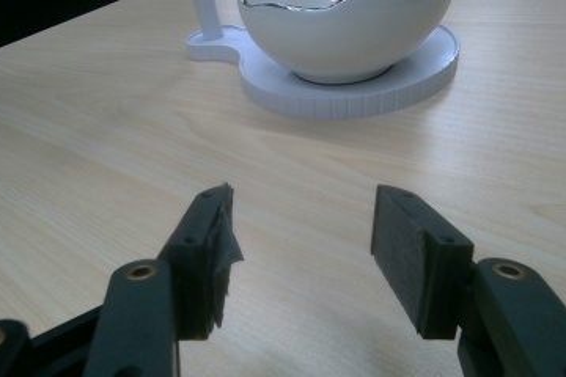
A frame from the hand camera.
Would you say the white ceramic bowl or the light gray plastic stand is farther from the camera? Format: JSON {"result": "light gray plastic stand"}
